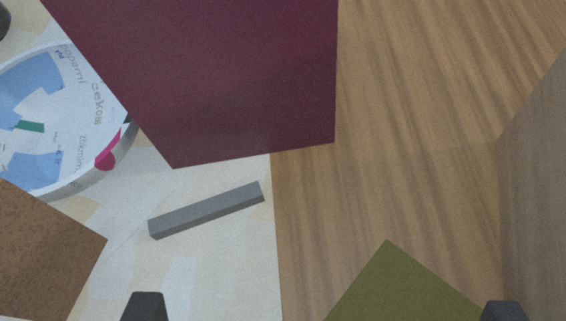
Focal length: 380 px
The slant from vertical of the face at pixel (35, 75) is 26 deg.
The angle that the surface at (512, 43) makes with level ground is 0 deg.
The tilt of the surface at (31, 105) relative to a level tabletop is 46 deg.
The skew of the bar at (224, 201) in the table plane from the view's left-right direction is 19 deg.
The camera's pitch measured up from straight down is 29 deg.
